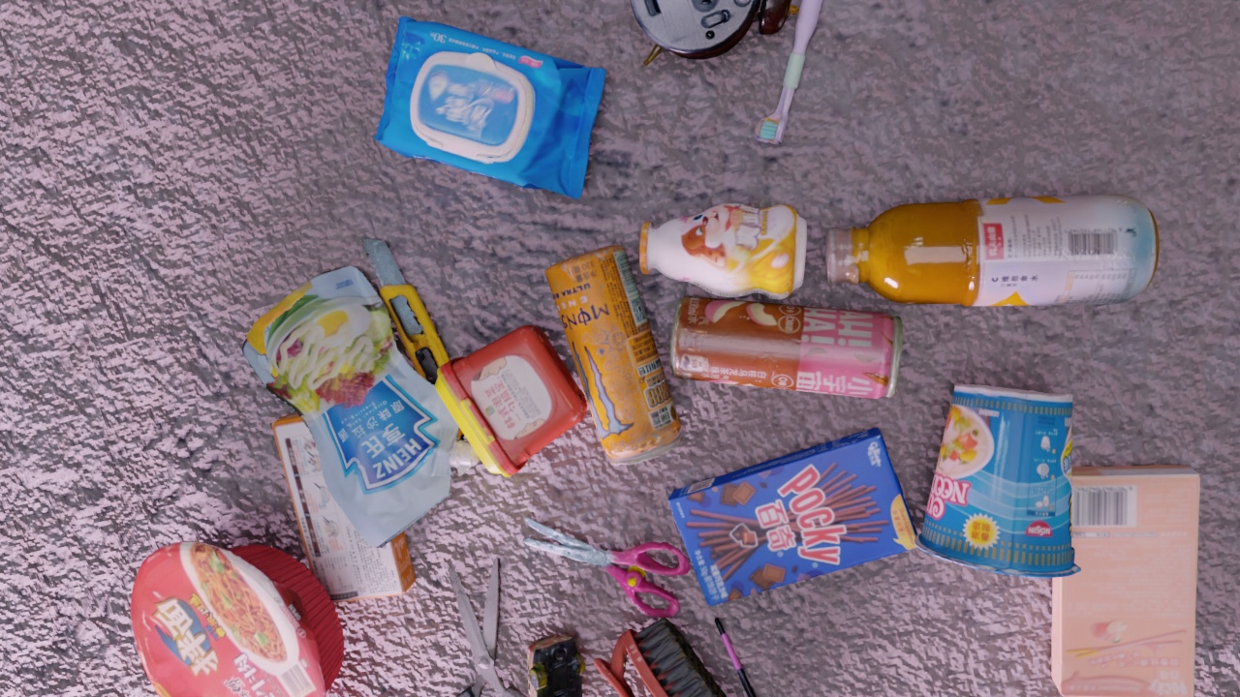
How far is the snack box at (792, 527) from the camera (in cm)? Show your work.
Edge pixels: (685, 552), (901, 486)
Physical size across the line of sight: about 16.0 cm
Apparent size = sqrt((901 - 685)^2 + (552 - 486)^2) = 226 px
Focal length: about 890 px
Depth = focal length * physical size / apparent size = 890 * 16.0 / 226 = 63.0 cm
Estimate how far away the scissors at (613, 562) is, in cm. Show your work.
Edge pixels: (524, 540), (689, 570)
Physical size across the line of sight: about 12.5 cm
Apparent size = sqrt((689 - 524)^2 + (570 - 540)^2) = 168 px
Depth = focal length * physical size / apparent size = 890 * 12.5 / 168 = 66.2 cm
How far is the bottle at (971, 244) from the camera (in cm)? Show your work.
Edge pixels: (826, 256), (1158, 248)
Physical size across the line of sight: about 20.9 cm
Apparent size = sqrt((1158 - 826)^2 + (256 - 248)^2) = 332 px
Depth = focal length * physical size / apparent size = 890 * 20.9 / 332 = 56.0 cm
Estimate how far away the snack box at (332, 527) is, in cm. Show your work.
Edge pixels: (299, 416), (348, 600)
Physical size across the line of sight: about 14.9 cm
Apparent size = sqrt((348 - 299)^2 + (600 - 416)^2) = 190 px
Depth = focal length * physical size / apparent size = 890 * 14.9 / 190 = 69.8 cm
